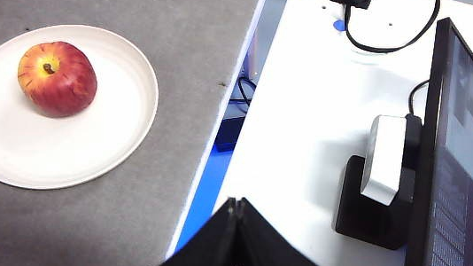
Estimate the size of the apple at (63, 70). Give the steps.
Real size ≈ 7.0 cm
Edge pixels: (33, 101), (82, 52)
Apparent size = sqrt((82 - 33)^2 + (101 - 52)^2) = 69 px
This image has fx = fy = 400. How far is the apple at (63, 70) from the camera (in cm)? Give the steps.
Depth = focal length * real size / apparent size = 400 * 7.0 / 69 = 40.6 cm
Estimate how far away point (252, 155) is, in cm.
44.2
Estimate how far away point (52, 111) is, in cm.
41.8
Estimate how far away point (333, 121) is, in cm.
47.0
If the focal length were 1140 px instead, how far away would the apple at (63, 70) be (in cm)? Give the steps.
Depth = focal length * real size / apparent size = 1140 * 7.0 / 69 = 115.7 cm
